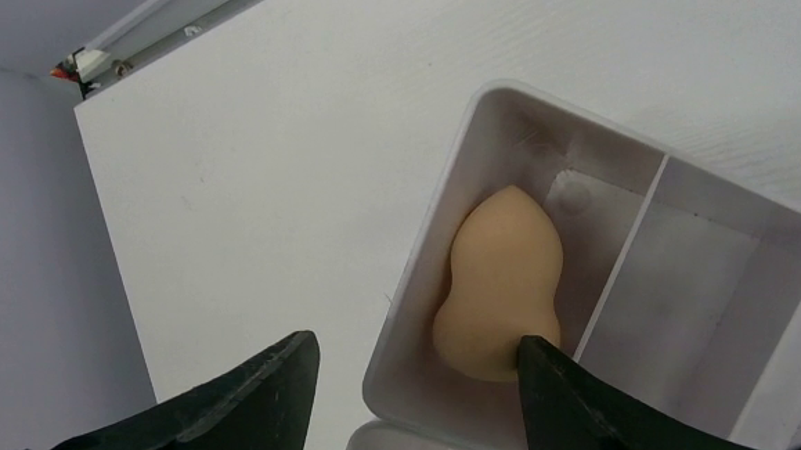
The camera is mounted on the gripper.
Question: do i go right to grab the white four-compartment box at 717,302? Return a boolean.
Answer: true

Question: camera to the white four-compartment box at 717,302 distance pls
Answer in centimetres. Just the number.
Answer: 23.7

